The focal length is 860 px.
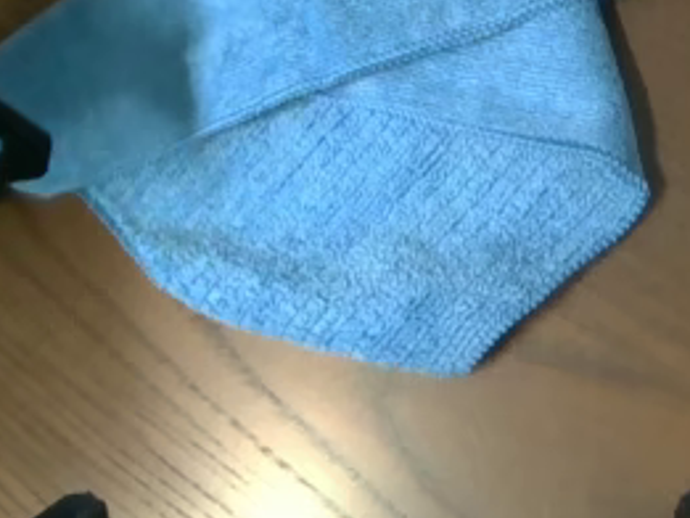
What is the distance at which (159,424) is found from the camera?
12.70 inches

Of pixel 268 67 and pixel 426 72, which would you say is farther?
pixel 268 67

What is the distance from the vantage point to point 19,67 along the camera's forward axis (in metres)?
0.352

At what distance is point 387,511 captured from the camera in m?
0.287

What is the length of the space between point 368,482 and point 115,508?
0.101 m

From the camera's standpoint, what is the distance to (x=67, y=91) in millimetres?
345

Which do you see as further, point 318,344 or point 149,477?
point 149,477

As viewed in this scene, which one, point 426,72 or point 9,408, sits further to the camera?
point 9,408

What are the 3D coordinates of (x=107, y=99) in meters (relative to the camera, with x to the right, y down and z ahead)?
(-0.094, -0.063, 0.342)

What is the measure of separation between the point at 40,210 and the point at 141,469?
114mm

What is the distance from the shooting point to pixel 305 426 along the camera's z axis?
0.990 ft

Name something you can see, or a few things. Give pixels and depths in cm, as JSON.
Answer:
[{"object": "cloth", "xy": [366, 114], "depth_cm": 30.8}]

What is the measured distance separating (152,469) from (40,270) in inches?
3.70

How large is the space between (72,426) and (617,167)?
0.732 feet

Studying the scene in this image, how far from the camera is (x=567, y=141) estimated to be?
0.278 meters

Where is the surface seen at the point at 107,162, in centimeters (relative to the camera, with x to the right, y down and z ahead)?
(-9.4, -3.8, 34.4)

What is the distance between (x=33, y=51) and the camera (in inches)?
13.78

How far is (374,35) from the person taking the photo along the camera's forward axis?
1.014 feet
